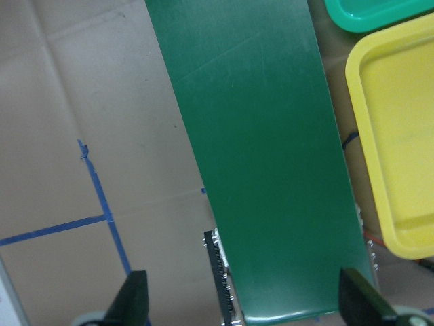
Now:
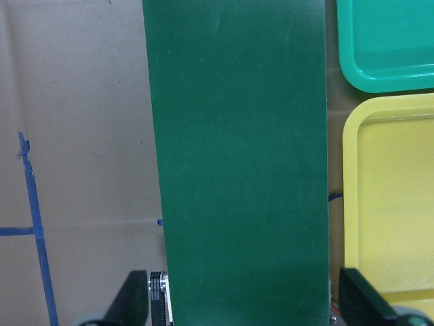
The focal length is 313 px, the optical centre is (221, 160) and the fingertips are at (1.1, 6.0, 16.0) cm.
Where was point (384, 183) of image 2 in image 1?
[398, 113]
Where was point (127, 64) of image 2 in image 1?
[149, 64]
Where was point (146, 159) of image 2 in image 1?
[180, 139]
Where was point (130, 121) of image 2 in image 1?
[161, 111]
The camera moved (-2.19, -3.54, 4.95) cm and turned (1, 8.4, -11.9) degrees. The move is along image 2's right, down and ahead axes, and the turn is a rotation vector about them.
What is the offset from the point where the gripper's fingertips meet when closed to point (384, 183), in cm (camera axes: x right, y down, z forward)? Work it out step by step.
In image 1: (398, 113)
Lens distortion: small
Corrected for the turn = (398, 113) rotated by (-1, -8.4, 11.9) degrees = (347, 152)
Parallax in x = 347 - 384 = -37 px
Pixels from centre = 347 - 221 = 126 px
Depth = (focal length * move right - pixels from centre * move ahead) / parallax = (313 * (-2.19) - 126 * 4.95) / (-37) = (-685.47 - 623.7) / (-37) = -1309.17 / (-37) = 35.4 cm
Right of the camera = (x - centre x) * depth / focal length = (384 - 221) * 35.4 / 313 = 18.4 cm
Down from the camera = (y - centre y) * depth / focal length = (183 - 160) * 35.4 / 313 = 2.6 cm
From the fingertips = (right, down, depth) - fingertips = (18.4, 2.6, 35.4) - (1.1, 6.0, 16.0) = (17.3, -3.4, 19.4) cm
Between the fingers? no
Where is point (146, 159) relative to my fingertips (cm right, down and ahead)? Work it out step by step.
In image 1: (180, 139)
Lens distortion: small
Corrected for the turn = (180, 139) rotated by (-1, -8.4, 11.9) degrees = (137, 131)
Parallax in y = 131 - 159 = -28 px
Pixels from centre = 131 - 160 = -29 px
Depth = (focal length * move down - pixels from centre * move ahead) / parallax = (313 * (-3.54) - (-29) * 4.95) / (-28) = (-1108.02 - (-143.55)) / (-28) = -964.47 / (-28) = 34.4 cm
Right of the camera = (x - centre x) * depth / focal length = (146 - 221) * 34.4 / 313 = -8.2 cm
Down from the camera = (y - centre y) * depth / focal length = (159 - 160) * 34.4 / 313 = -0.1 cm
From the fingertips = (right, down, depth) - fingertips = (-8.2, -0.1, 34.4) - (1.1, 6.0, 16.0) = (-9.3, -6.1, 18.4) cm
Between the fingers? no
